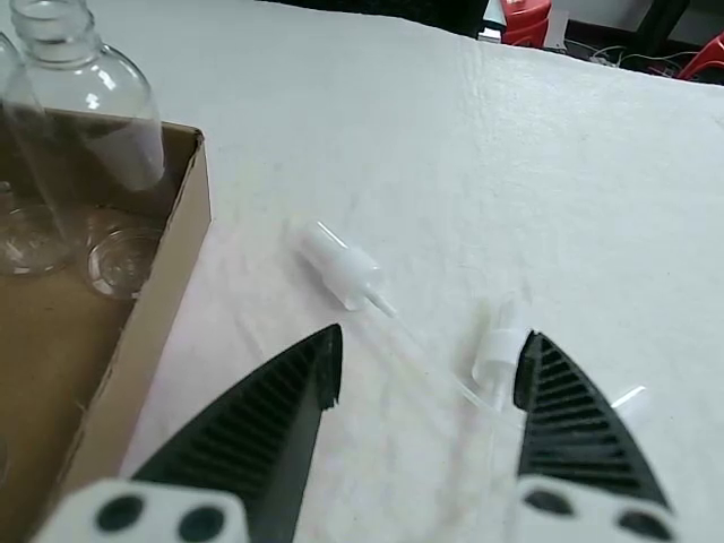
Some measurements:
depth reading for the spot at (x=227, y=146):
27 centimeters.
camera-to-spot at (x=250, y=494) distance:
8 centimeters.
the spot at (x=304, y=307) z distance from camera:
22 centimeters.
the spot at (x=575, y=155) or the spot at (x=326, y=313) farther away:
The spot at (x=575, y=155).
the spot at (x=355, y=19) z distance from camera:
37 centimeters.
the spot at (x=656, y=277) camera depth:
26 centimeters.
